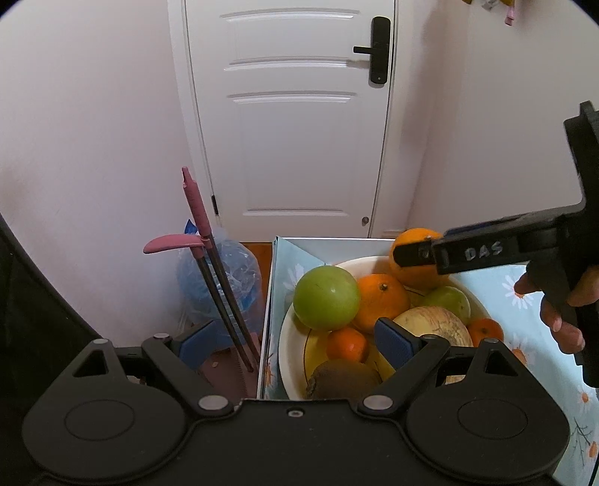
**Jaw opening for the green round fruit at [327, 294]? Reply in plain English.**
The green round fruit at [327, 294]: about 5.0 centimetres.

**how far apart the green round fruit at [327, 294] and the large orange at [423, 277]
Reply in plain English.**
Roughly 8.9 centimetres in a straight line.

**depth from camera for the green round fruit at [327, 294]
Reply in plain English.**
Maybe 19.9 centimetres.

